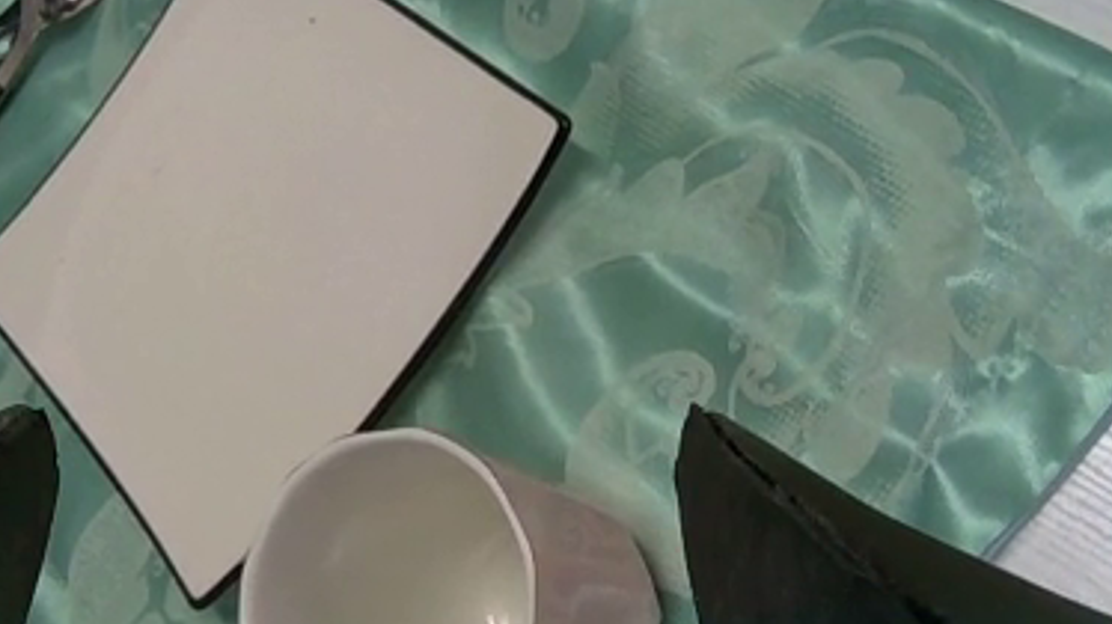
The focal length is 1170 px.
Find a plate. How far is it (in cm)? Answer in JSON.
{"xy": [298, 185], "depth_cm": 45.3}
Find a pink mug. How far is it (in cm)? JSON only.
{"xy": [450, 616], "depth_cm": 32.9}
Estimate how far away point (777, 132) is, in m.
0.367
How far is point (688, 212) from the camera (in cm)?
37.7
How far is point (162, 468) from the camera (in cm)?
44.8
